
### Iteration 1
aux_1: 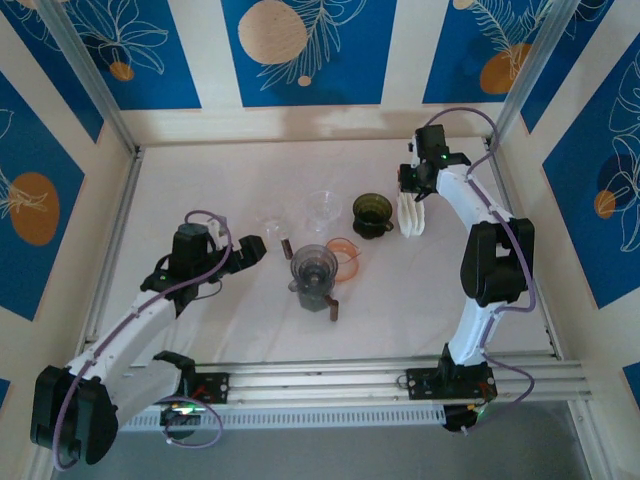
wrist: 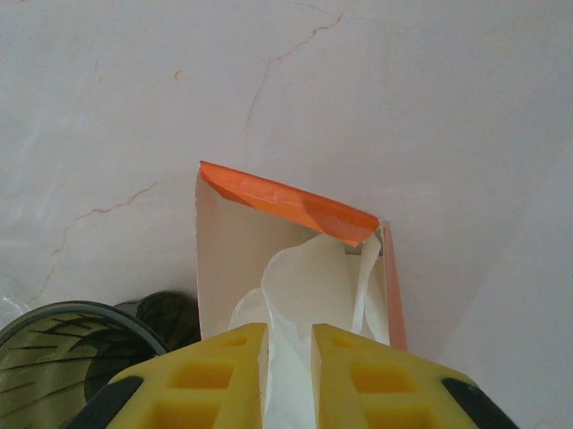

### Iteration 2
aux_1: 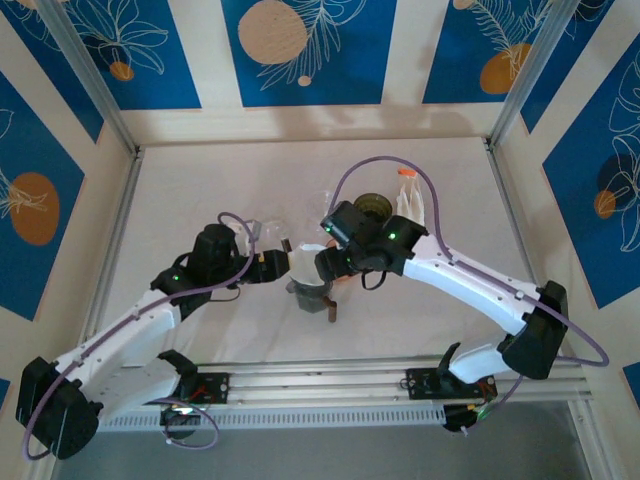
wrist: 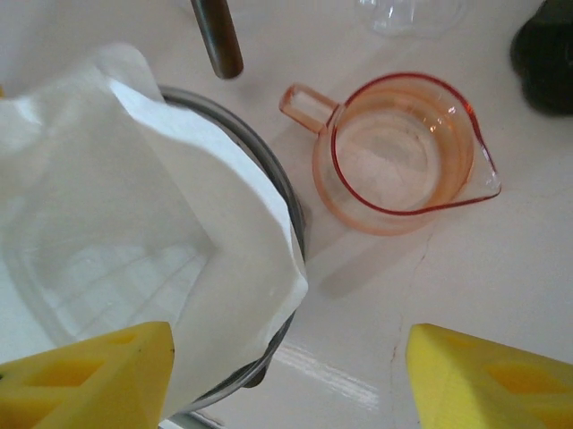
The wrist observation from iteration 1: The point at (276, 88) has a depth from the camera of 229mm.
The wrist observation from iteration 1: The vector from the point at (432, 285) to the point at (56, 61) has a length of 297mm.
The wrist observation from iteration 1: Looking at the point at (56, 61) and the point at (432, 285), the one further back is the point at (56, 61).
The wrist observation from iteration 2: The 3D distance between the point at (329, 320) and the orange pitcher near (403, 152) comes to 140mm.
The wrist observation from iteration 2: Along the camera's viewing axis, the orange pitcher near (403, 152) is 263mm out.
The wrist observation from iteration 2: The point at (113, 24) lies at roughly 295mm from the camera.
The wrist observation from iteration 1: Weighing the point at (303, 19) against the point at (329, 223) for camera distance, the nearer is the point at (329, 223).
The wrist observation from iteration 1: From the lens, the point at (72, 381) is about 182mm away.
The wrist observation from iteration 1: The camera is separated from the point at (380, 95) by 221mm.
